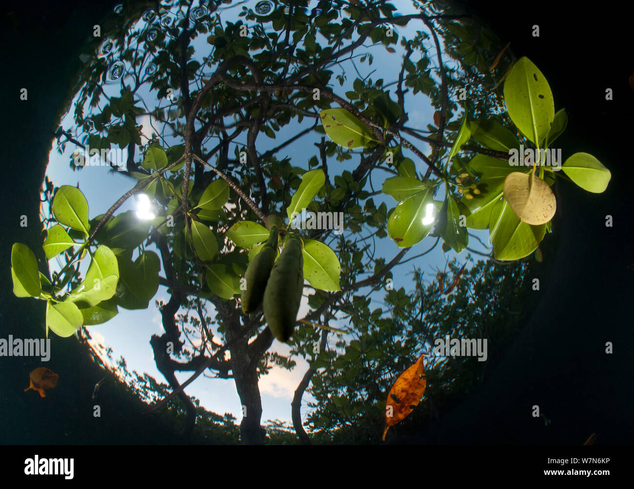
Query: Would a ruler show the green leaf @ (528, 100) as wider than 4 inches? Yes or no?
Result: no
Query: Give me the longest visible dimension of the green leaf @ (528, 100). Reply in plain English.
Result: Tip to tip, the green leaf @ (528, 100) measures about 3.9 inches.
